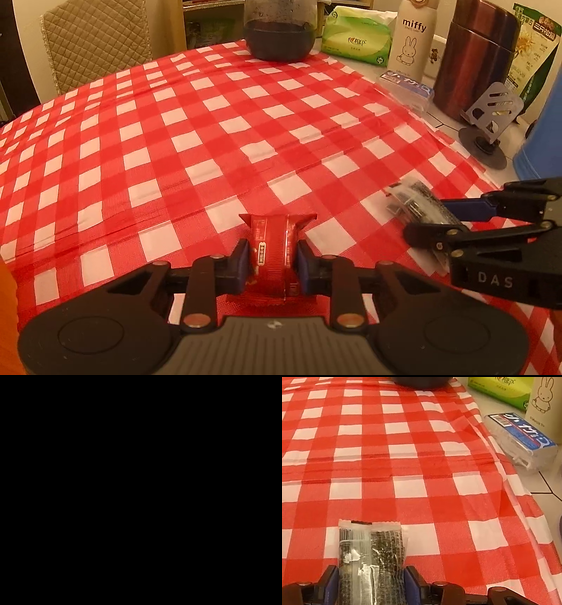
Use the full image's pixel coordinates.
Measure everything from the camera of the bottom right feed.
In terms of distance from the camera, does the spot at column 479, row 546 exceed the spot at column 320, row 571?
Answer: yes
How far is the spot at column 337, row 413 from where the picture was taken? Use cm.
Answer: ~33.2 centimetres
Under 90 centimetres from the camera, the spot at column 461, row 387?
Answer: yes
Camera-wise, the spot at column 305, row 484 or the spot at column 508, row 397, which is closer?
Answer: the spot at column 305, row 484
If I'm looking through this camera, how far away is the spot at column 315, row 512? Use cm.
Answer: ~20.1 centimetres
